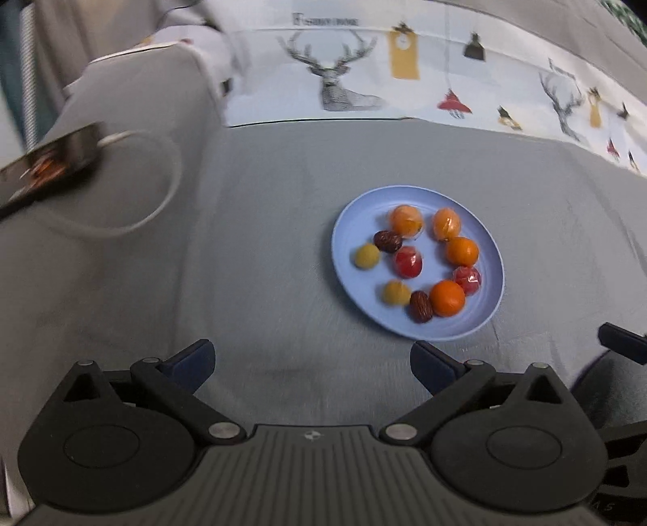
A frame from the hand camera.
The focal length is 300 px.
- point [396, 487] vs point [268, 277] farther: point [268, 277]
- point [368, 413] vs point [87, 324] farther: point [368, 413]
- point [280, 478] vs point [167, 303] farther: point [167, 303]
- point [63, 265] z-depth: 15 cm
